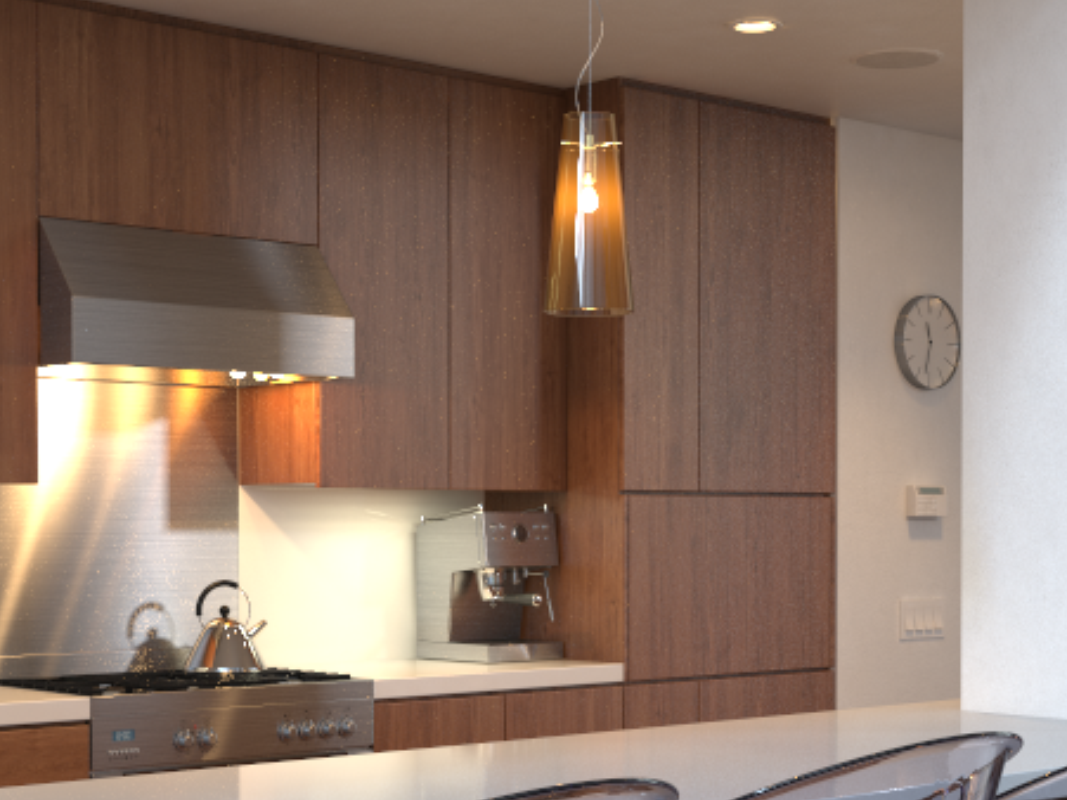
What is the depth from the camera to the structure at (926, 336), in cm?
672.2
